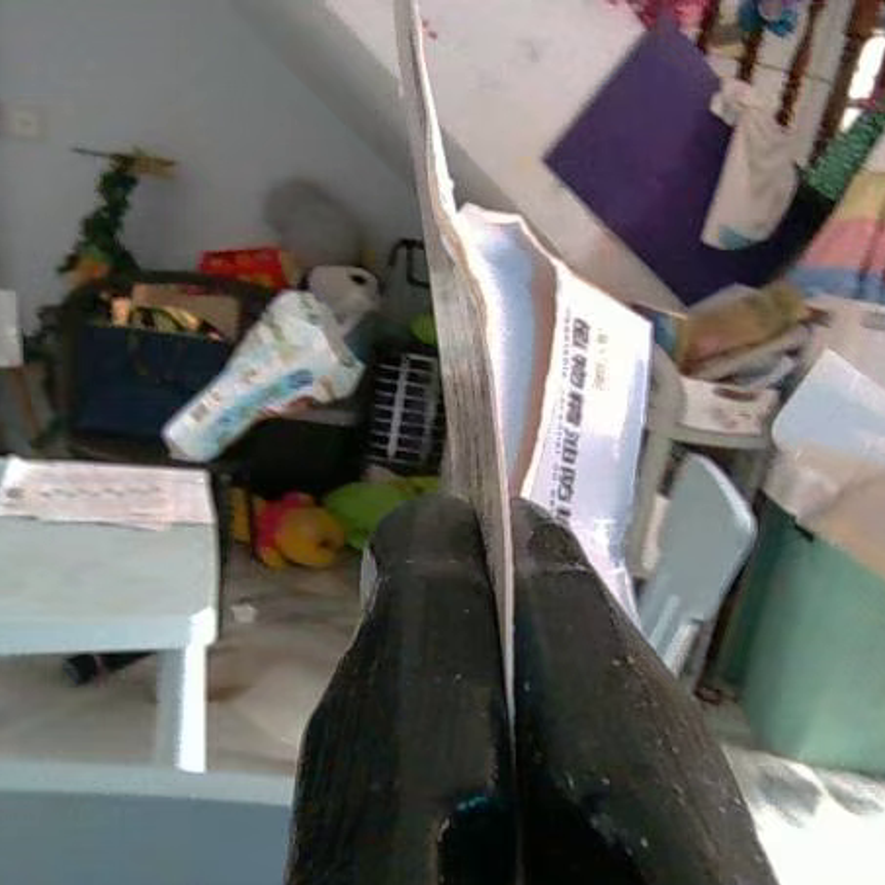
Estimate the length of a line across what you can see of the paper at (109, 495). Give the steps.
True span ≈ 29.9 cm
Edges: (0, 488), (209, 502)
Span in pixels = √((209 − 0)² + (502 − 488)²) = 209 px
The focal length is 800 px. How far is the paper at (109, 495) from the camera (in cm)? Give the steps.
Depth = focal length × true span ÷ span in pixels = 800 × 29.9 ÷ 209 = 114.4 cm
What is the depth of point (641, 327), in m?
0.14
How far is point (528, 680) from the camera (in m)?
0.06
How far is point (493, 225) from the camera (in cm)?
12.1
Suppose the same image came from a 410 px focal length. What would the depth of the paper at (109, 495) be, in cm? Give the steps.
Depth = focal length × true span ÷ span in pixels = 410 × 29.9 ÷ 209 = 58.7 cm
